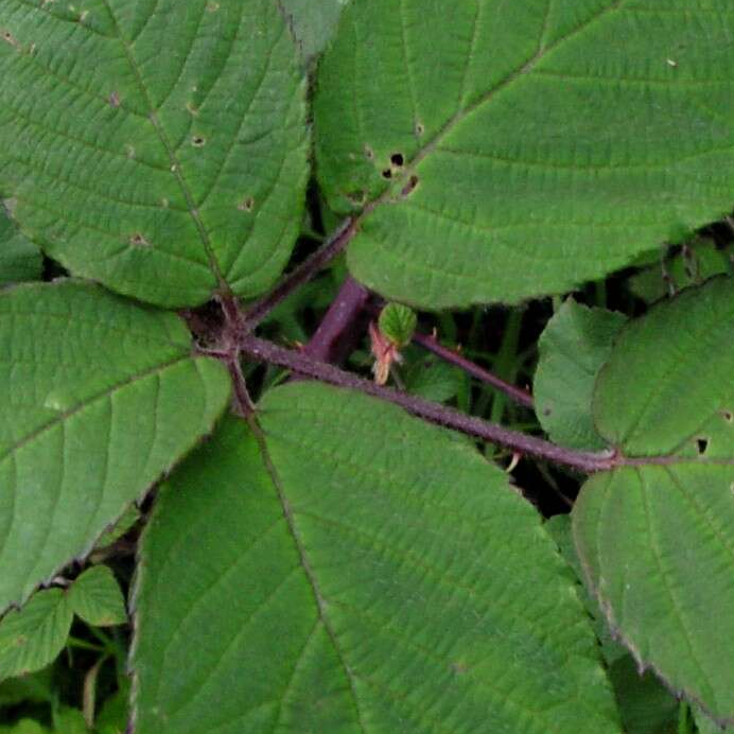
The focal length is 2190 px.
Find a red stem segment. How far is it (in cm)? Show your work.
Location: (423, 408)
Edges: (241, 343), (610, 469)
Span in pixels = √((610 - 241)² + (469 - 343)²) = 390 px
Actual span ≈ 4.2 cm
Distance = focal length × actual span / span in pixels = 2190 × 4.2 / 390 = 23.6 cm
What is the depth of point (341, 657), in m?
0.219
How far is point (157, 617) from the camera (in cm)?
21.6
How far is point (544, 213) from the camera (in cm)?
23.1
